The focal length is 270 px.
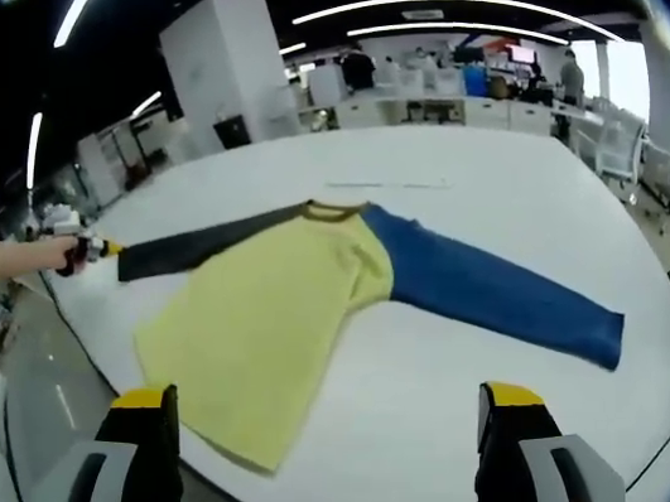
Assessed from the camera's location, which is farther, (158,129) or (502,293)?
(158,129)

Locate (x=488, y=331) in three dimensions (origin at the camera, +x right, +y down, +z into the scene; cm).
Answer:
(16.0, 8.0, 23.5)

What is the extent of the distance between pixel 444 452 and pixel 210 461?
21.0cm

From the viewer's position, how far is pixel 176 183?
1.12 meters

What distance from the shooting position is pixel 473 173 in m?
0.53

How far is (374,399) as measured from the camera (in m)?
0.21

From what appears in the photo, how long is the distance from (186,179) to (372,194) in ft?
3.31

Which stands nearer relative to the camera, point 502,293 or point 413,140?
point 502,293

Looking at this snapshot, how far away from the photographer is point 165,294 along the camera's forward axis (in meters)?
0.40

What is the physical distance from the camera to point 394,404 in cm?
20.0

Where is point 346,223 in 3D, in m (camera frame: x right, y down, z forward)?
(0.019, -0.045, 0.440)

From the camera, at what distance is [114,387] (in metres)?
0.25

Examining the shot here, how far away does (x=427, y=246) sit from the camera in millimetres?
355

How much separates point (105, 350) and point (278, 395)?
35.5 centimetres

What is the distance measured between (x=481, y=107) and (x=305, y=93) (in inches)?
66.16

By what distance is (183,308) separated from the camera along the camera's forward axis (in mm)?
355

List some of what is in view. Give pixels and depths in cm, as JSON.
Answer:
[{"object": "white table", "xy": [483, 155], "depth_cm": 61.8}, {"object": "dark sleeve", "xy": [199, 247], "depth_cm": 49.2}, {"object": "blue sleeve", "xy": [495, 297], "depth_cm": 26.2}, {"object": "garment", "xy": [294, 302], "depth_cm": 32.2}]

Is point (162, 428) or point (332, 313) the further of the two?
point (332, 313)
